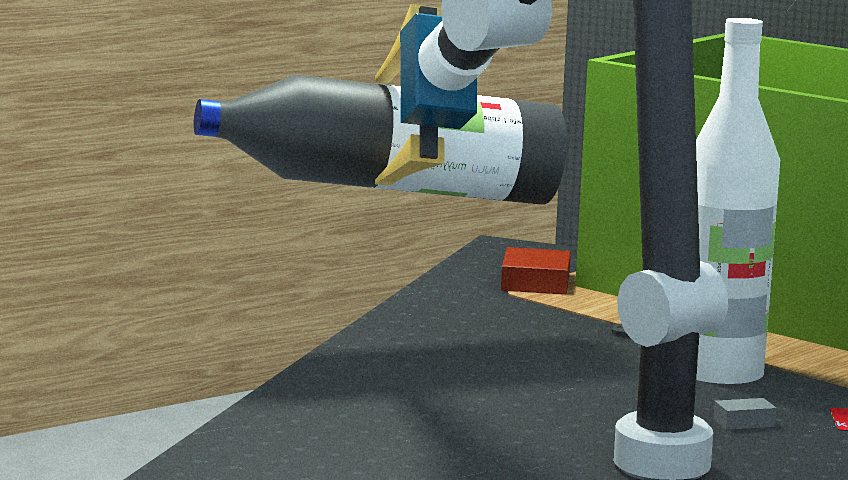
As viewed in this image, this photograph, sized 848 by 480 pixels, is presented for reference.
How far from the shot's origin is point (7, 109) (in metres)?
4.300

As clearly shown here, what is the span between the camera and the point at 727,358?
1.883 meters

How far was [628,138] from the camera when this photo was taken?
6.873ft

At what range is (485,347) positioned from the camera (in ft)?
6.446

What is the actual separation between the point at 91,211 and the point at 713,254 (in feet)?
9.013

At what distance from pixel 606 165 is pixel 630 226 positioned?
62mm

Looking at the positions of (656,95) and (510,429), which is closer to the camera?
(656,95)

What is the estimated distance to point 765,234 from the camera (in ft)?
6.127

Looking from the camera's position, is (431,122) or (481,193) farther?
(481,193)

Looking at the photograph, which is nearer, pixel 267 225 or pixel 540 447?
pixel 540 447

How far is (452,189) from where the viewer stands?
6.272 feet

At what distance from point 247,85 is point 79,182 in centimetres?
41.9

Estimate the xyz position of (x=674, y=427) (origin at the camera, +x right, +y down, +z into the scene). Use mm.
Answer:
(184, 138, 1655)

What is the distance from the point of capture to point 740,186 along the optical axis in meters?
1.847

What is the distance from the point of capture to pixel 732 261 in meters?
1.862

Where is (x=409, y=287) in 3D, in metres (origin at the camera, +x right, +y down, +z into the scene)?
(-0.014, 0.045, 2.144)

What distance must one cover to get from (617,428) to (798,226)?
40.6 centimetres
